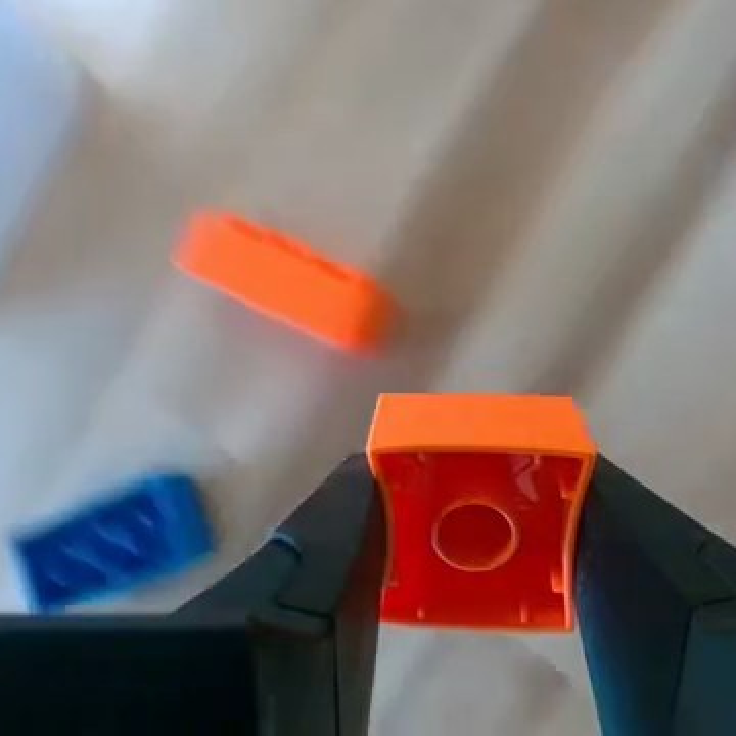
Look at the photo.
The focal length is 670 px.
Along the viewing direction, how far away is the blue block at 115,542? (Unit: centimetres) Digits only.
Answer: 23
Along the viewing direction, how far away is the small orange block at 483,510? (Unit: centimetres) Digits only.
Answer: 9
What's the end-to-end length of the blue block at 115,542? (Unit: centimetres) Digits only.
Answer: 7
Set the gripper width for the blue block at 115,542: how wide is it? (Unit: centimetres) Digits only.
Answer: 3
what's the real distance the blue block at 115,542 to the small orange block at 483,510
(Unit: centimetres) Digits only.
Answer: 18
